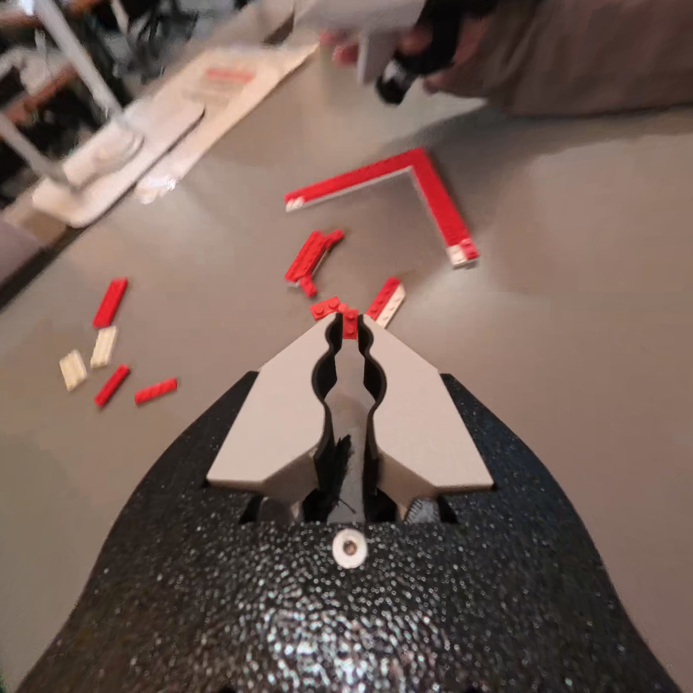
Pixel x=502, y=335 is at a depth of 174 millimetres.
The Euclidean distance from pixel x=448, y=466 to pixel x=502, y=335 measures 132 millimetres.
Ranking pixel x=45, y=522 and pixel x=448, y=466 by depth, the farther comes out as pixel x=45, y=522.
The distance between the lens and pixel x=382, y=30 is 157 millimetres.
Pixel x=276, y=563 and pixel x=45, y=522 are 247 millimetres apart.
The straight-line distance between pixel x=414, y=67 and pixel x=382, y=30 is 39 millimetres.
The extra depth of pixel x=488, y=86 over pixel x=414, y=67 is 36 millimetres.
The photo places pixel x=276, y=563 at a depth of 48 millimetres.
